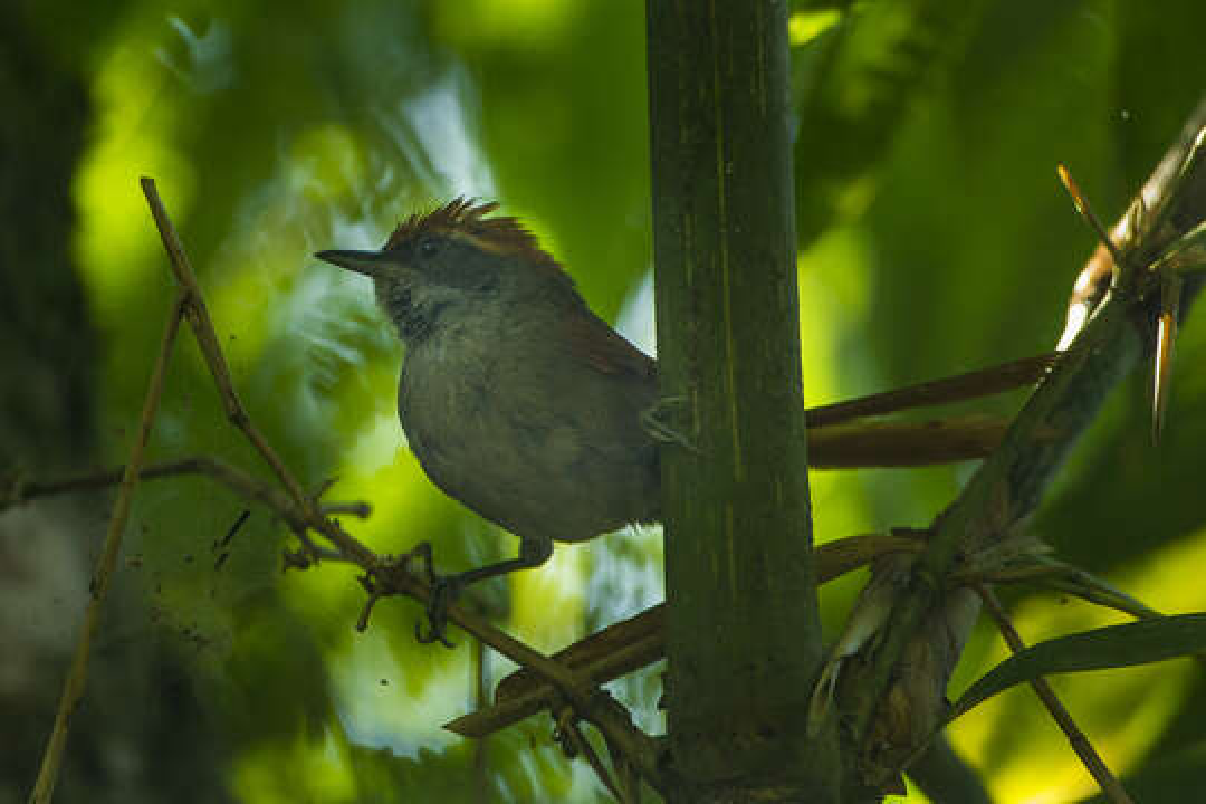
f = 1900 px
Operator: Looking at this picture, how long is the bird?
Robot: About 148 millimeters
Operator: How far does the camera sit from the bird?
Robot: About 403 millimeters
